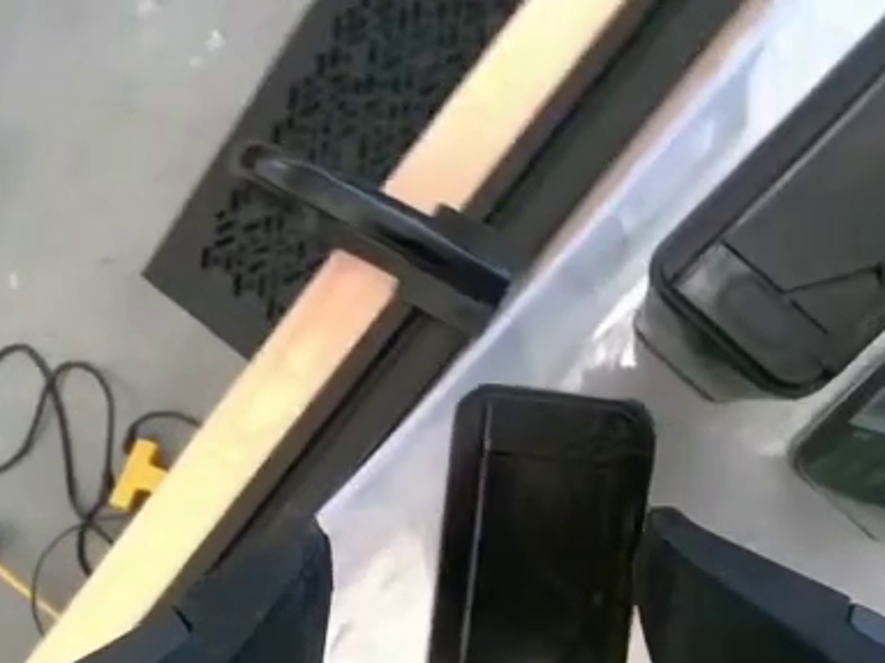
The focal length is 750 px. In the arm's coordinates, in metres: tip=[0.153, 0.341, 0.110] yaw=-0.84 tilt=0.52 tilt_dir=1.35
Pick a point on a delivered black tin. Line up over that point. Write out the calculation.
Delivered black tin: pixel (544, 620)
Spot straight below the gripper: (486, 547)
Error right in the image ≈ 0.008 m
Error up in the image ≈ -0.010 m
Image right, in the arm's axes = (cos(yaw), sin(yaw)) = (cos(-0.84), sin(-0.84)) = (0.667, -0.745)
Image up, in the arm's axes = (-sin(yaw), cos(yaw)) = (0.745, 0.667)
Move = error right · image right + error up · image up = 0.008 · (0.667, -0.745) + (-0.010) · (0.745, 0.667) = (-0.002, -0.013) m
Target = tip + move = (0.153, 0.341) + (-0.002, -0.013) = (0.151, 0.328) m
Length of the move = √((-0.002)² + (-0.013)²) = 0.013 m
Already lined up (within 0.02 m)? 0.013 < 0.02, so yes
